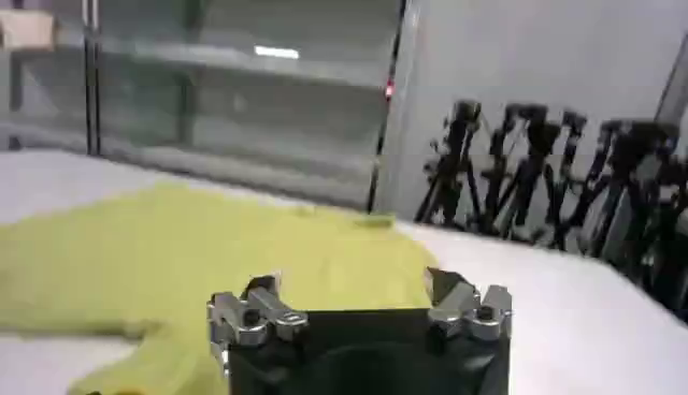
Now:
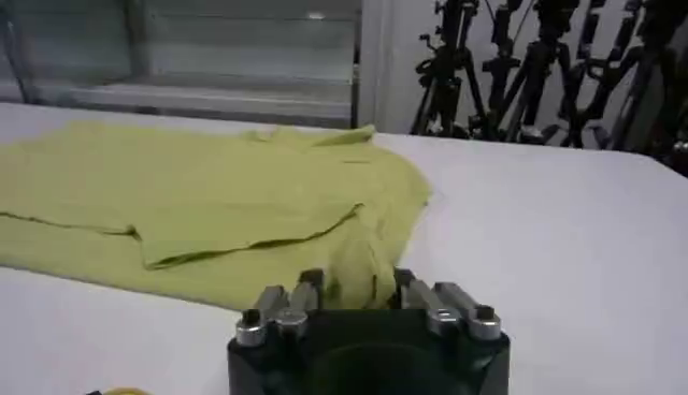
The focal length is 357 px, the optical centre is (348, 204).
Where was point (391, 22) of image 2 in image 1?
[406, 126]
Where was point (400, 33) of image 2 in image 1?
[412, 136]
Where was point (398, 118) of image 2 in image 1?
[405, 206]
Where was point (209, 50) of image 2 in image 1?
[246, 128]
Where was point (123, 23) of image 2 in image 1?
[179, 97]
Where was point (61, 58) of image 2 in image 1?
[126, 120]
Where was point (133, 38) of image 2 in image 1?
[184, 109]
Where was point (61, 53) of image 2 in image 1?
[127, 116]
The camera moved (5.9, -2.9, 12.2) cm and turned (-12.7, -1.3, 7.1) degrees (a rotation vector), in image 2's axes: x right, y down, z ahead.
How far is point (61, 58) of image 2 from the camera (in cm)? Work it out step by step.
In image 1: (126, 120)
Lens distortion: small
Corrected for the turn = (126, 120) rotated by (12.7, 1.3, -7.1) degrees = (108, 63)
Parallax in x = 108 - 61 = 47 px
Pixels from centre = 108 - 348 = -240 px
Depth = (focal length * move right - pixels from centre * move ahead) / parallax = (357 * 5.9 - (-240) * 12.2) / 47 = (2106.3 - (-2928)) / 47 = 5034.3 / 47 = 107.1 cm
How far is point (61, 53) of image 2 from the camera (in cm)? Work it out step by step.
In image 1: (127, 116)
Lens distortion: small
Corrected for the turn = (127, 116) rotated by (12.7, 1.3, -7.1) degrees = (107, 58)
Parallax in x = 107 - 61 = 46 px
Pixels from centre = 107 - 348 = -241 px
Depth = (focal length * move right - pixels from centre * move ahead) / parallax = (357 * 5.9 - (-241) * 12.2) / 46 = (2106.3 - (-2940.2)) / 46 = 5046.5 / 46 = 109.7 cm
